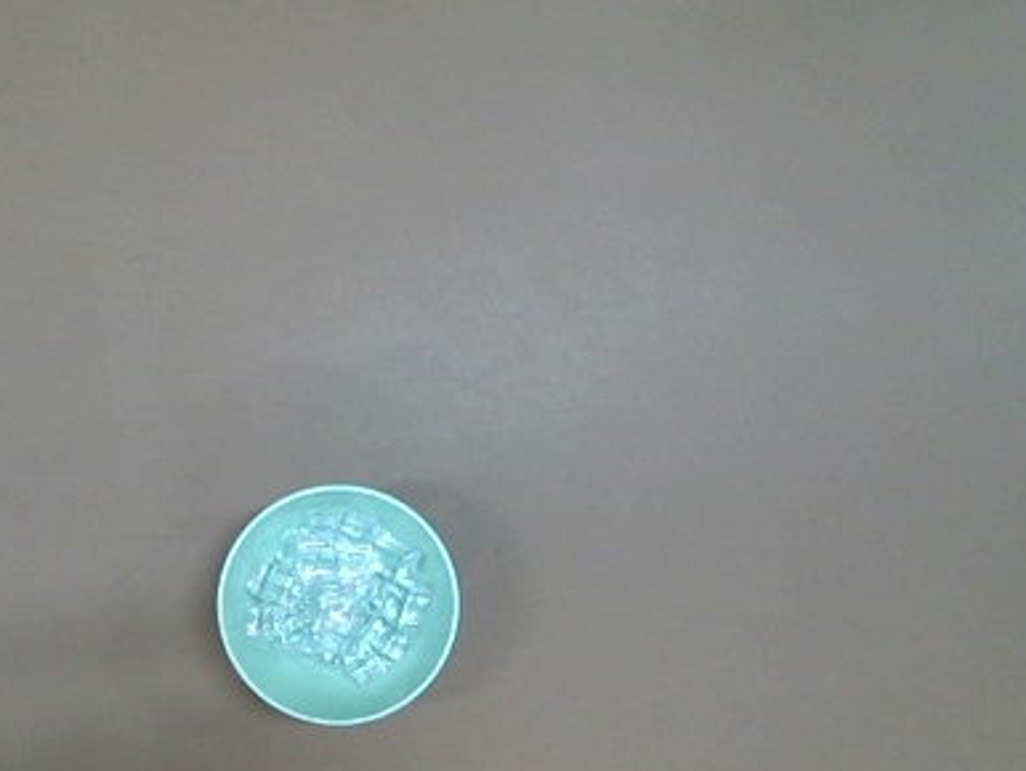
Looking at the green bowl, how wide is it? approx. 0.135 meters
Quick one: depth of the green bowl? approx. 0.597 meters
